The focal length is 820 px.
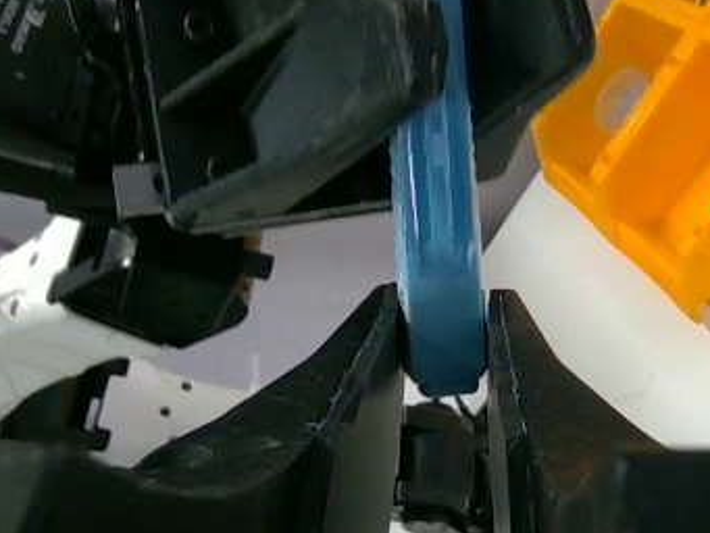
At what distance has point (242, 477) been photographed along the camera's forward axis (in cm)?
6.9

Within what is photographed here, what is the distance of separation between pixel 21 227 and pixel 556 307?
47.1 centimetres

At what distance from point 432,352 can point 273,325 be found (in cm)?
75.6

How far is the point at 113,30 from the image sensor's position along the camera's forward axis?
247 millimetres

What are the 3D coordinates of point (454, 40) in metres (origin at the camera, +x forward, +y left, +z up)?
(0.119, -0.015, 0.034)

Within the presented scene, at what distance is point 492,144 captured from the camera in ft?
0.47

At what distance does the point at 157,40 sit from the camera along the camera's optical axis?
0.17 m

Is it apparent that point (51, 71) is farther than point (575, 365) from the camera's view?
No

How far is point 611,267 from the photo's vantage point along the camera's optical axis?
67.1cm

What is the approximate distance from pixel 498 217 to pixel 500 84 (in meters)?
0.73

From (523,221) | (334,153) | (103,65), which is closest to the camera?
(334,153)

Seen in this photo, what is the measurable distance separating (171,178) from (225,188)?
0.02 meters

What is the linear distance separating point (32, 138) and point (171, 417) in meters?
0.31

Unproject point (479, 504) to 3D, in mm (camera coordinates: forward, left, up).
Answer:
(597, -91, -171)

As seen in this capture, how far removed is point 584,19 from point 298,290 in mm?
763

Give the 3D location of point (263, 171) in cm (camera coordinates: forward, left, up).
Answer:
(13.7, 1.5, 1.6)

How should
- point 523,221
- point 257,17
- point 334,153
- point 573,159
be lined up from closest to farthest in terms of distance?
point 334,153, point 257,17, point 573,159, point 523,221

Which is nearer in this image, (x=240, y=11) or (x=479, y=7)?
(x=479, y=7)

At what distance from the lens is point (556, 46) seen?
0.360 ft

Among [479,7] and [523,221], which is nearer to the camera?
[479,7]

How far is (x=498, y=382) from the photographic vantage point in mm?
99

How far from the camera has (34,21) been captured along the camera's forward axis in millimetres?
251

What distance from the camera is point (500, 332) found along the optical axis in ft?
0.38
